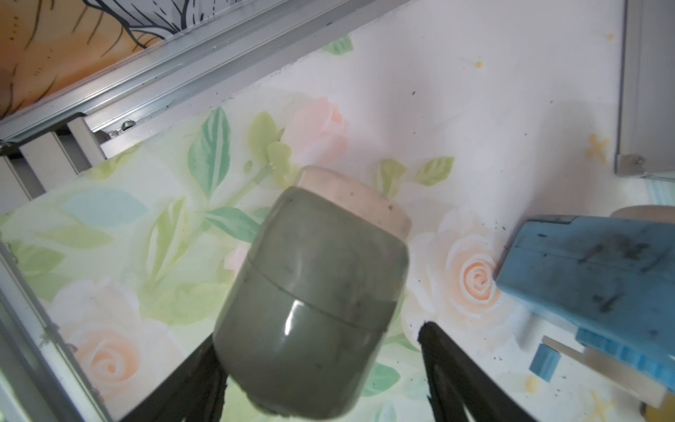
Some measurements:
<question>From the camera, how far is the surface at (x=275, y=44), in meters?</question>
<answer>The depth is 0.168 meters.</answer>
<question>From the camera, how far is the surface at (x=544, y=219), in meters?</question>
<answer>The depth is 0.160 meters.</answer>
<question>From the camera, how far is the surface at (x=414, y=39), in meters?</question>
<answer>The depth is 0.167 meters.</answer>
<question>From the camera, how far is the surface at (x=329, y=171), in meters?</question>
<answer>The depth is 0.156 meters.</answer>
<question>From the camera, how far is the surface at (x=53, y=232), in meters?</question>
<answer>The depth is 0.137 meters.</answer>
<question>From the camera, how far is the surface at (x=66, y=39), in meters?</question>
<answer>The depth is 0.150 meters.</answer>
